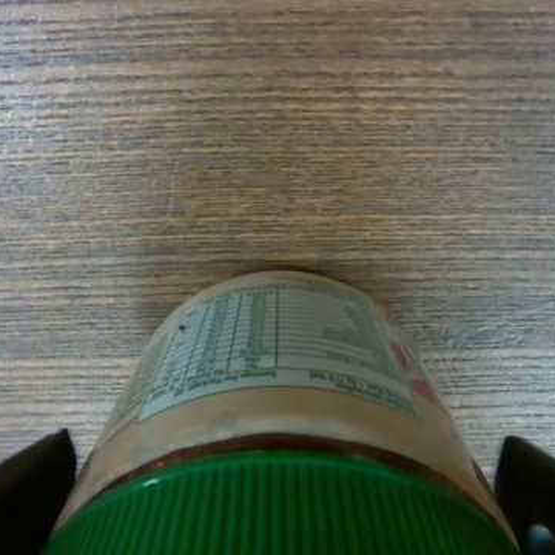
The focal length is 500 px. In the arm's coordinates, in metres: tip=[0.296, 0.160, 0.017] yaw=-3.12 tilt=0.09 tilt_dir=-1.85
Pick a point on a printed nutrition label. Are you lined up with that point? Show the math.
Printed nutrition label: pixel (270, 336)
Going straight down, the gripper lands at: (281, 379)
Error right in the picture ≈ -0.002 m
Error up in the picture ≈ 0.027 m
Picture right, in the arm's axes = (cos(yaw), sin(yaw)) = (cos(-3.12), sin(-3.12)) = (-1.000, -0.022)
Picture up, in the arm's axes = (-sin(yaw), cos(yaw)) = (0.022, -1.000)
Move = error right · picture right + error up · picture up = -0.002 · (-1.000, -0.022) + 0.027 · (0.022, -1.000) = (0.003, -0.027) m
New position = tip + move = (0.296, 0.160) + (0.003, -0.027) = (0.299, 0.133) m
Length of the move = √(0.003² + (-0.027)²) = 0.027 m
Lined up (within 0.02 m)? 0.027 ≥ 0.02, so no
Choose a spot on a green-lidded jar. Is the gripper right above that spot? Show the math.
Green-lidded jar: pixel (281, 447)
Going straight down, the gripper lands at: (281, 379)
Error right in the picture ≈ 0.000 m
Error up in the picture ≈ 0.024 m (as if seen from straight overhead; perspective puts the point's pixel below the landing spot)
Picture right, in the arm's axes = (cos(yaw), sin(yaw)) = (cos(-3.12), sin(-3.12)) = (-1.000, -0.022)
Picture up, in the arm's axes = (-sin(yaw), cos(yaw)) = (0.022, -1.000)
Move = error right · picture right + error up · picture up = 0.000 · (-1.000, -0.022) + 0.024 · (0.022, -1.000) = (0.001, -0.024) m
New position = tip + move = (0.296, 0.160) + (0.001, -0.024) = (0.297, 0.136) m
Length of the move = √(0.001² + (-0.024)²) = 0.024 m
Lined up (within 0.02 m)? 0.024 ≥ 0.02, so no
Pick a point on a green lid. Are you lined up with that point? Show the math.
Green lid: pixel (275, 503)
Going straight down, the gripper lands at: (281, 379)
Error right in the picture ≈ -0.002 m
Error up in the picture ≈ 0.021 m (as if seen from straight overhead; perspective puts the point's pixel below the landing spot)
Picture right, in the arm's axes = (cos(yaw), sin(yaw)) = (cos(-3.12), sin(-3.12)) = (-1.000, -0.022)
Picture up, in the arm's axes = (-sin(yaw), cos(yaw)) = (0.022, -1.000)
Move = error right · picture right + error up · picture up = -0.002 · (-1.000, -0.022) + 0.021 · (0.022, -1.000) = (0.002, -0.021) m
New position = tip + move = (0.296, 0.160) + (0.002, -0.021) = (0.298, 0.139) m
Length of the move = √(0.002² + (-0.021)²) = 0.021 m
Lined up (within 0.02 m)? 0.021 ≥ 0.02, so no
